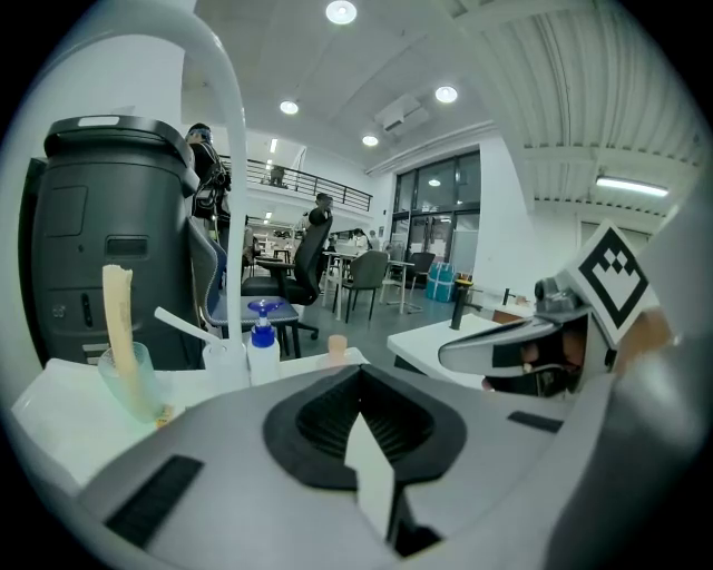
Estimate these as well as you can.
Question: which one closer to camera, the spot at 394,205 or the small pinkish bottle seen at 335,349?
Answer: The small pinkish bottle seen at 335,349

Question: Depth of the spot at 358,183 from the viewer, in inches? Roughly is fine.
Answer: 227 in

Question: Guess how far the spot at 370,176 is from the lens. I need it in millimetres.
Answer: 5894 mm

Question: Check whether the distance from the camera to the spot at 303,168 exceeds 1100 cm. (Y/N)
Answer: N

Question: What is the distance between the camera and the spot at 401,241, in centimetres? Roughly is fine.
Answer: 546 cm

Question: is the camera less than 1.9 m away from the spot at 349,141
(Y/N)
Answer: N

